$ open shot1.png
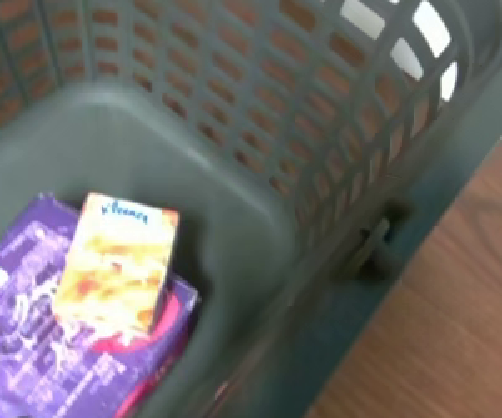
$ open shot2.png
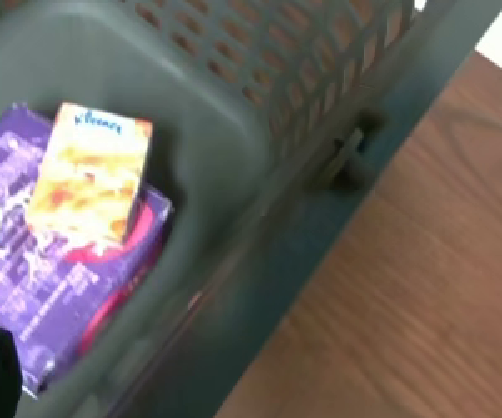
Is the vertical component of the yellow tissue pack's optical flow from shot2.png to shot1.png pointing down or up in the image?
Down

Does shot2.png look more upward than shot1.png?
No

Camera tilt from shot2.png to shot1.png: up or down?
Up

